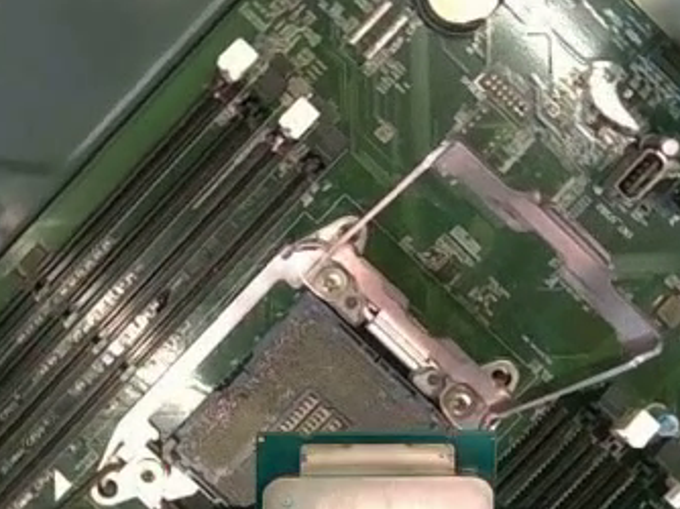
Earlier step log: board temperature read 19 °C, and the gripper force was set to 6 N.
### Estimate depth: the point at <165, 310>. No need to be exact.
about 0.21 meters

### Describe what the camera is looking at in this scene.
The view shows a green circuit board with a processor socket whose metal frame is swung open. A chip with a silver metal lid and a green edge is at the bottom of the view, partly over the socket. Long dark memory slots with white end clips run along the left, and more slots are at the lower right.

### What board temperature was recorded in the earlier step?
19 °C

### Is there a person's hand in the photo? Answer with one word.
No

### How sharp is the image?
Somewhat soft and grainy

